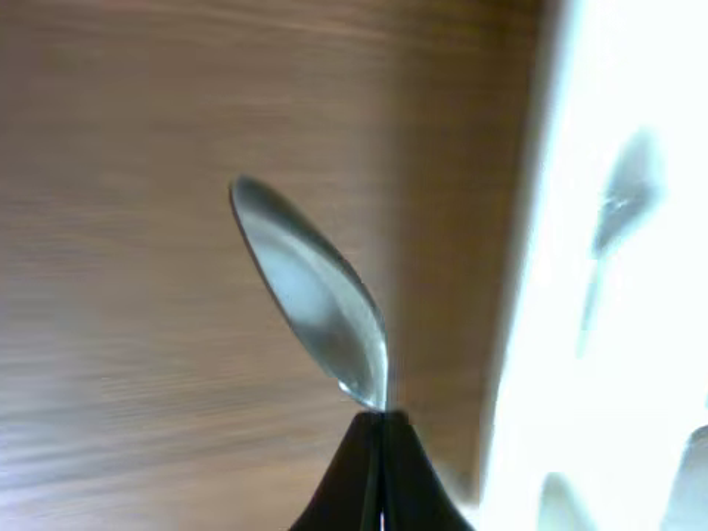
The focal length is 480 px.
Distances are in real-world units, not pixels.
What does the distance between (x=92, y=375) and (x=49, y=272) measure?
1.65 inches

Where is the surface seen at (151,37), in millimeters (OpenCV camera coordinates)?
(-60, -68, 146)

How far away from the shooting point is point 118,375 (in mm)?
183

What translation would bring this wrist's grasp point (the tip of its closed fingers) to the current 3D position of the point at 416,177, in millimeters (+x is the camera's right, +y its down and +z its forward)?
(18, -67, 87)

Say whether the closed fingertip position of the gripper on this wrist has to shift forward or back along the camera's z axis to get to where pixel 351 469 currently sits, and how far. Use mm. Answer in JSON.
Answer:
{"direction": "back", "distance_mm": 27}

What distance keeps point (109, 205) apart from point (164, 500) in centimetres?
13.1

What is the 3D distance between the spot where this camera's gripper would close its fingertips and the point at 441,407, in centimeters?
14.4

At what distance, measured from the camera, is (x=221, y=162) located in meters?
0.16

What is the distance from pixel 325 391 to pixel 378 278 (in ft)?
0.19

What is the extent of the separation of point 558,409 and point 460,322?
0.08 m

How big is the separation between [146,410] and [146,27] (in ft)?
0.45

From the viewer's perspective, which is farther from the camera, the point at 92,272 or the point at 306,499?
the point at 306,499

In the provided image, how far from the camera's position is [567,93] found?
0.18m

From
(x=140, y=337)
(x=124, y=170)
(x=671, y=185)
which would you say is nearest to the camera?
(x=124, y=170)

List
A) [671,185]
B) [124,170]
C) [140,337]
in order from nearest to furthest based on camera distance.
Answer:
[124,170] < [140,337] < [671,185]

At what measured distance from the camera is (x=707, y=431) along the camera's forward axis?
0.968ft

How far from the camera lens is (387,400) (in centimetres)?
22.0

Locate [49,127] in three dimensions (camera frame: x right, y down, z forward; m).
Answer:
(-0.091, -0.041, 0.148)

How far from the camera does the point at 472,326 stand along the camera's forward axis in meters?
0.21

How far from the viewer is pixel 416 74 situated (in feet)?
0.55

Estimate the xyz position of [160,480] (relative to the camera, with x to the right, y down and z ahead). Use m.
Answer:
(-0.081, 0.090, 0.206)

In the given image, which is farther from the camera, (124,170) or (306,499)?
(306,499)

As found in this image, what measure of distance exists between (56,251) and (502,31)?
0.557 ft

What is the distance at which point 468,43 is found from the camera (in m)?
0.17

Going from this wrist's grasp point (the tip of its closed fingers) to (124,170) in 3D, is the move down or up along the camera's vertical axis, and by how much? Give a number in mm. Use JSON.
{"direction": "up", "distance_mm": 64}

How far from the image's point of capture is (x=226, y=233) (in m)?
0.17

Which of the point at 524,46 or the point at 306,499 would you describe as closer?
the point at 524,46
